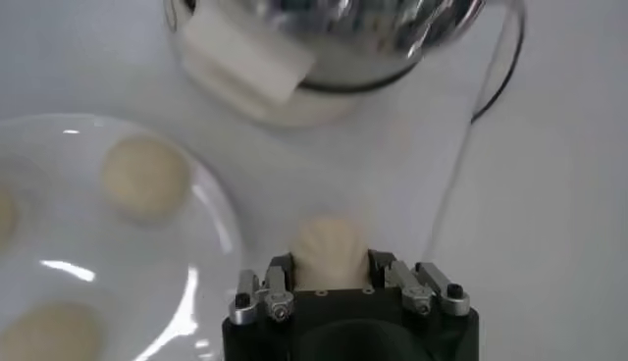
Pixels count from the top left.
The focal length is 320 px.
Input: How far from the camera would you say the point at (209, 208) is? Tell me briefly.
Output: Approximately 37.5 centimeters.
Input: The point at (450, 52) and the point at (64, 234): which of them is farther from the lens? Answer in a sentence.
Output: The more distant is the point at (450, 52).
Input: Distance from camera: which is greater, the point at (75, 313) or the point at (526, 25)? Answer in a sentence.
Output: It's the point at (526, 25).
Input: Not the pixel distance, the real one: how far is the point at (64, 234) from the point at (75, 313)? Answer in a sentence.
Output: I get 7.9 centimeters.
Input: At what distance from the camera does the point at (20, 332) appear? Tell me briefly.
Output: Roughly 29.6 centimeters from the viewpoint.
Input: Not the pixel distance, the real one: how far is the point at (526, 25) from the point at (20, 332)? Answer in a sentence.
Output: They're about 88.0 centimeters apart.
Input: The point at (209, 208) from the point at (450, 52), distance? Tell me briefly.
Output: ~47.0 centimeters
